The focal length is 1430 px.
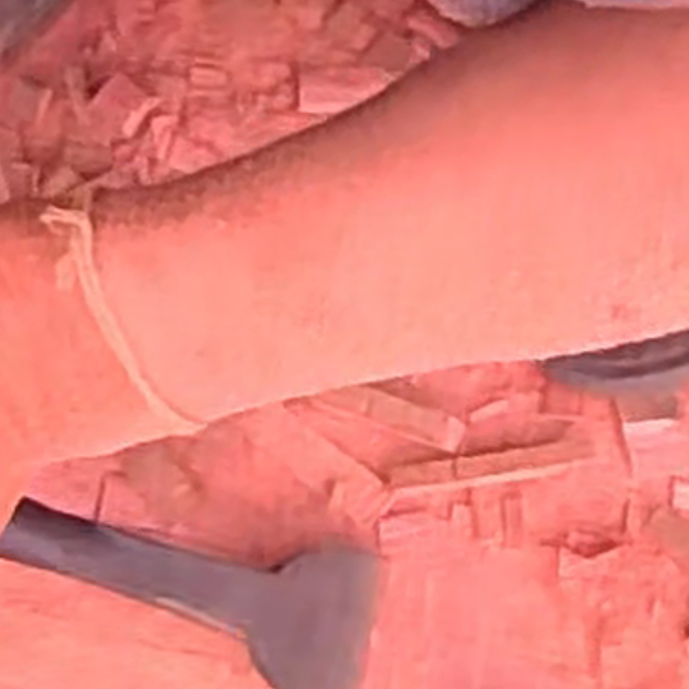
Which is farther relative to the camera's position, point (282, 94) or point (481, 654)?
point (282, 94)

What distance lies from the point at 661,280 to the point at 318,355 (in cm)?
7.0

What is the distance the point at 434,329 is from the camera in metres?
0.284

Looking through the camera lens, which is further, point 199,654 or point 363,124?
point 199,654

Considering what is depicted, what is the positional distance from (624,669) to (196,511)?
14.6 cm

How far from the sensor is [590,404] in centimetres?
46.5

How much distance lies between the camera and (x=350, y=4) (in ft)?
1.679

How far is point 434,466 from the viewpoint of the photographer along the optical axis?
0.454 meters

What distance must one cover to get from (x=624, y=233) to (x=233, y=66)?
268 mm

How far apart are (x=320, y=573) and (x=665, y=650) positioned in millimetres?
111

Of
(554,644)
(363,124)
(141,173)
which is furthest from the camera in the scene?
(141,173)

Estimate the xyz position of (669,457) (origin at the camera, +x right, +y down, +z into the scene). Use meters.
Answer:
(0.105, 0.036, 0.459)

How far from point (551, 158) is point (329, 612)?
21.0 cm

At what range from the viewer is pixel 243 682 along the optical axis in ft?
1.460

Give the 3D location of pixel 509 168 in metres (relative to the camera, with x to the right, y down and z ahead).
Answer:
(0.031, -0.033, 0.270)

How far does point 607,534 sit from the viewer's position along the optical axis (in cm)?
45.4

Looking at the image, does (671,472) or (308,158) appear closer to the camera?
(308,158)

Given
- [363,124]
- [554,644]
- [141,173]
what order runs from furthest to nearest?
1. [141,173]
2. [554,644]
3. [363,124]

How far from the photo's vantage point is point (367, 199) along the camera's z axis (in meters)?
0.277

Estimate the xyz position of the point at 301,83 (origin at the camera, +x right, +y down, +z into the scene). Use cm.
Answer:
(-1.5, -9.0, 50.4)

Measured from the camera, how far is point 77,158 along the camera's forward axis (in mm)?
496

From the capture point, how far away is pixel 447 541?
45.6 centimetres

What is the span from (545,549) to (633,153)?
0.215 metres
